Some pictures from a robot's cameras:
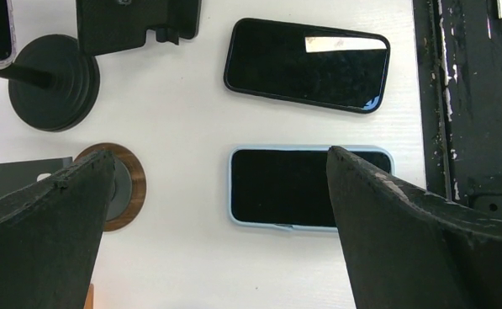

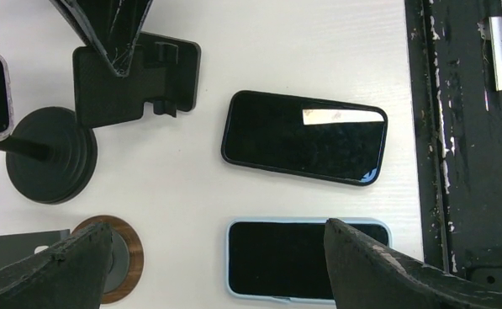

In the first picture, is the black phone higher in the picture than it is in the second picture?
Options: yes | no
yes
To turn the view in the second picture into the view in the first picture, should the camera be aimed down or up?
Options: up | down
down
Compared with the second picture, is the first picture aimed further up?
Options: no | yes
no
